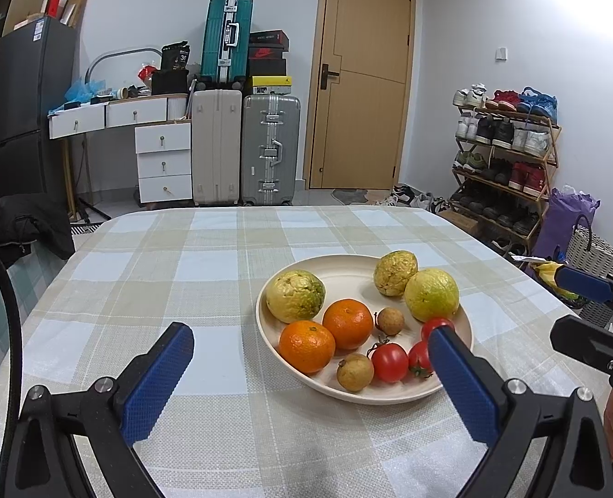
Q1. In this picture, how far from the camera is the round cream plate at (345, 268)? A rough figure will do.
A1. 13 in

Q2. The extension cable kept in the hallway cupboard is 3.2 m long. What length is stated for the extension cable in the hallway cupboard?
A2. 3.2 m

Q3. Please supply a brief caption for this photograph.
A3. Gripper facing produce on a checked tablecloth

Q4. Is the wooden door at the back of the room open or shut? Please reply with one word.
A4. Shut

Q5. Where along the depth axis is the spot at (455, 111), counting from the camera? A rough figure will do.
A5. 67 in

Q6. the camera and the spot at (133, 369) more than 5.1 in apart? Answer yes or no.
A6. No

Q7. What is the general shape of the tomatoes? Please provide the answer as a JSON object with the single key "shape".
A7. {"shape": "round"}

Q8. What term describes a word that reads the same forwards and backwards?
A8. Such a word is called a palindrome.

